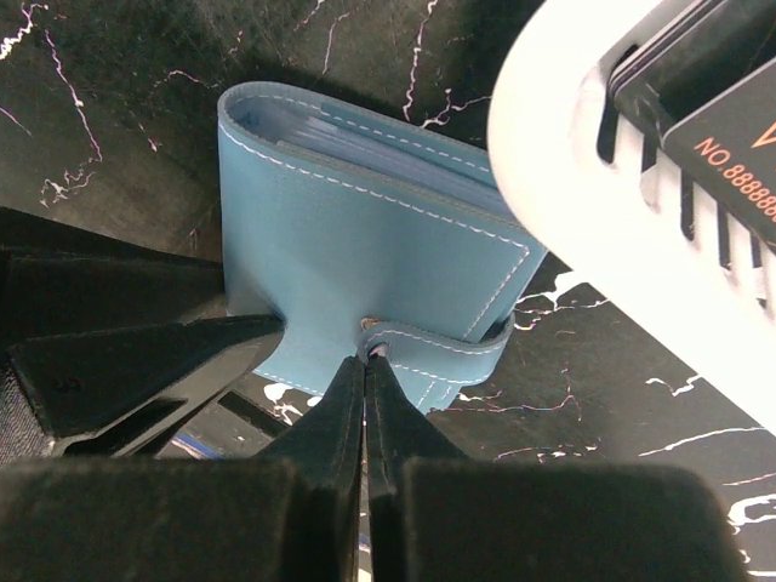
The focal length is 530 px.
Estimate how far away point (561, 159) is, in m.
0.06
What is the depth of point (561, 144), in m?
0.06
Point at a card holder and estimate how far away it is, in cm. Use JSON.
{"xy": [380, 247], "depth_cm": 11.9}
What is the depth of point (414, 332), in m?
0.14
